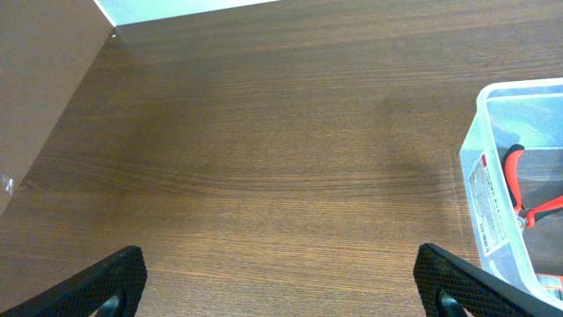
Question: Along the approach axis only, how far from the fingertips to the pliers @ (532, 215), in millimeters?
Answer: It's 154 millimeters.

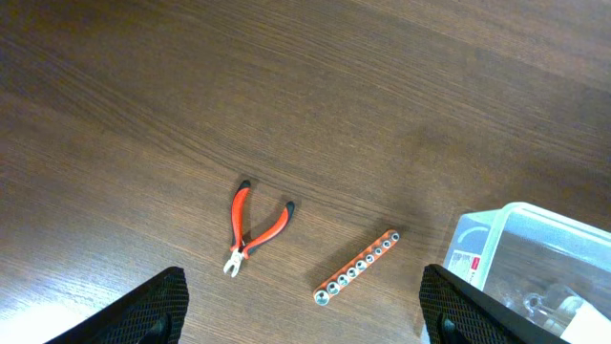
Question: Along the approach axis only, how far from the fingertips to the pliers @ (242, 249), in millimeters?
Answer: It's 212 millimeters.

